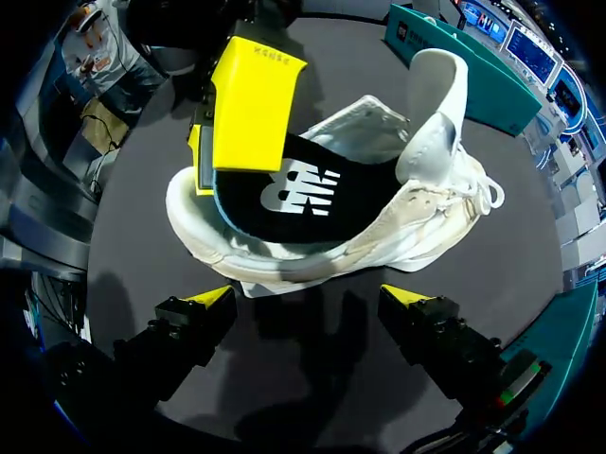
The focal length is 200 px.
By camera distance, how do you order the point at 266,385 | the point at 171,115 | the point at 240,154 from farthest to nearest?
the point at 171,115, the point at 266,385, the point at 240,154

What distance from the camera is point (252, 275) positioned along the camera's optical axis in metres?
0.095

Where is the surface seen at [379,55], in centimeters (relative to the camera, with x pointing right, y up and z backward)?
(17.2, 38.7, -33.8)

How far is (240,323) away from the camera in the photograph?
0.159 m

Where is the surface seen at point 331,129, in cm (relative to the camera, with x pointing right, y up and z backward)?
(1.5, 5.3, -11.1)

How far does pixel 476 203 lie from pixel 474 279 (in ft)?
0.332

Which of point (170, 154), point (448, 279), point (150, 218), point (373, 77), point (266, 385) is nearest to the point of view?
point (266, 385)

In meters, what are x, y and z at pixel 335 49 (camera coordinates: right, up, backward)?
(0.066, 0.389, -0.339)

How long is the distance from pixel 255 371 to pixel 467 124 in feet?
1.609

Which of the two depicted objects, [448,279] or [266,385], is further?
[448,279]

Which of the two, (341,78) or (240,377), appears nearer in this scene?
(240,377)

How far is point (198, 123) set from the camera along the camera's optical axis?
0.251ft

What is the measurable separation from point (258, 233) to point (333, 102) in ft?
0.820

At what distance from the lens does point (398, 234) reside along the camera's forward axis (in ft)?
0.320

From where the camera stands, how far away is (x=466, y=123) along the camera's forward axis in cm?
25.9

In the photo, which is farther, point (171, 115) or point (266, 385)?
point (171, 115)

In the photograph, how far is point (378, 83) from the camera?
283 mm

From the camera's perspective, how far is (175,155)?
228 mm

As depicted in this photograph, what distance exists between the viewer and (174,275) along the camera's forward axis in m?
0.172

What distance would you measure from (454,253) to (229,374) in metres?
0.268

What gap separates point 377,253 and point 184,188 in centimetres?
10.1

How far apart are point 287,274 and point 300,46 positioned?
498 mm

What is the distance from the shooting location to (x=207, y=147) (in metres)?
0.078
